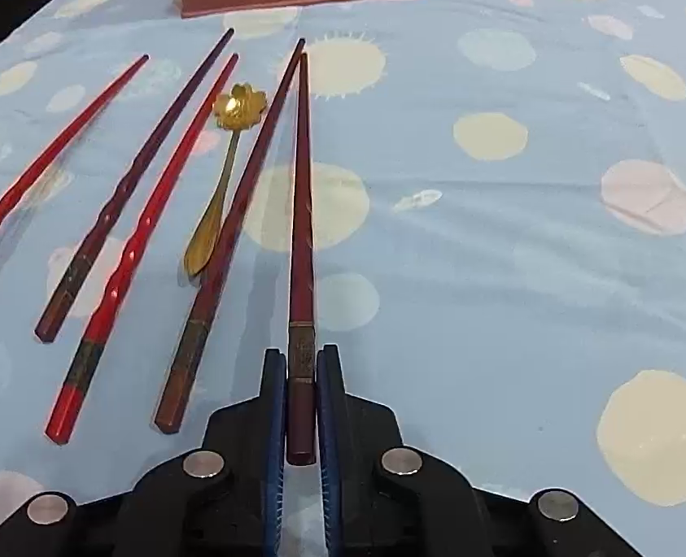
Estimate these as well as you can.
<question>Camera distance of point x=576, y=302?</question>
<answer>approximately 16.7 centimeters</answer>
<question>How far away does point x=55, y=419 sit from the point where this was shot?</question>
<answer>approximately 15.0 centimeters</answer>
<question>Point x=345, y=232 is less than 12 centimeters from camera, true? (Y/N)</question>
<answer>N</answer>
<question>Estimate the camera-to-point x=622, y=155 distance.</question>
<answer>approximately 20.8 centimeters</answer>
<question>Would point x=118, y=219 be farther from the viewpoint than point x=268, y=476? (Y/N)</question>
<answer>Y</answer>
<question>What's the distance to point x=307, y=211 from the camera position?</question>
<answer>approximately 19.5 centimeters</answer>
